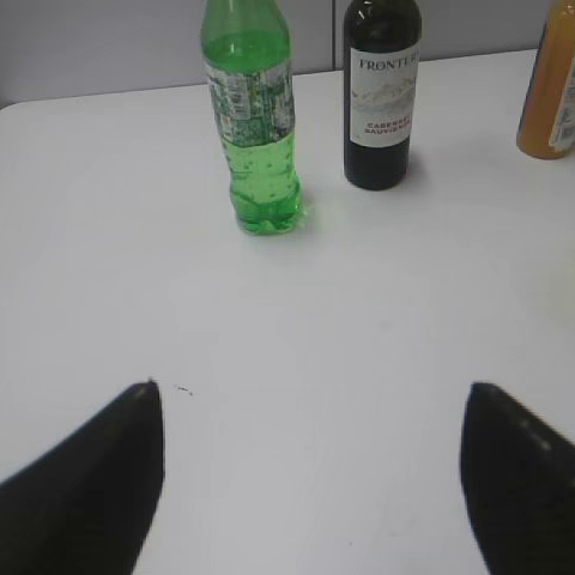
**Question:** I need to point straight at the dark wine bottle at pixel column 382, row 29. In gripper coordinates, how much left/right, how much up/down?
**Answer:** right by 5.5 cm and up by 8.6 cm

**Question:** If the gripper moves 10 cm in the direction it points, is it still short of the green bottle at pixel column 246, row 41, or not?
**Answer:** yes

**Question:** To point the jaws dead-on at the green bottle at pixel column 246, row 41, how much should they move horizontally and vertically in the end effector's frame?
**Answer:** left by 3.9 cm and up by 7.8 cm

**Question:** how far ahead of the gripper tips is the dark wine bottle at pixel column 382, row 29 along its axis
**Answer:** 35.7 cm

